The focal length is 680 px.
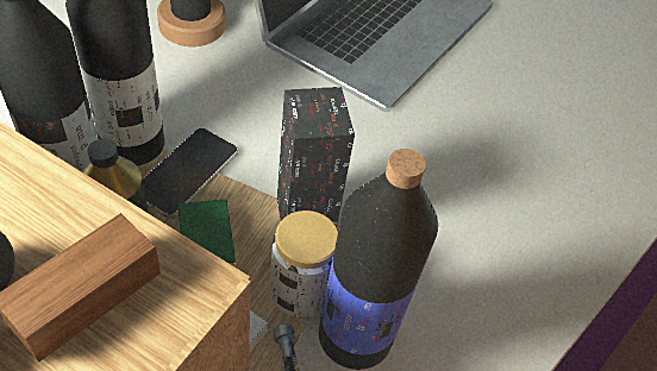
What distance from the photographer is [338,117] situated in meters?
0.732

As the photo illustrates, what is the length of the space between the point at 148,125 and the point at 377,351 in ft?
1.349

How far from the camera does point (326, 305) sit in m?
0.719

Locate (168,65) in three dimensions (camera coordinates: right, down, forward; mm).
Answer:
(-248, -185, 1050)

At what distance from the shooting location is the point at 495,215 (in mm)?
929

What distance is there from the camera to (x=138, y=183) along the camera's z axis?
0.749 meters

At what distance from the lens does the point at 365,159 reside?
3.180 feet

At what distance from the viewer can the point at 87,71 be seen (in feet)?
2.611

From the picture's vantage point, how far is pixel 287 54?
108.1 centimetres

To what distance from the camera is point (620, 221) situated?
3.102 ft

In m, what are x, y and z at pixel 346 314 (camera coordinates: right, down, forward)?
(0.019, 0.131, 0.681)

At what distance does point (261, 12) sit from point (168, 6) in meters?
0.153

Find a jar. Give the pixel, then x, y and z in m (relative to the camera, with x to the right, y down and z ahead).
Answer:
[301,263], at (-0.028, 0.082, 0.706)

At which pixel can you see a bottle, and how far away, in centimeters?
(38, 71), 69.1 centimeters
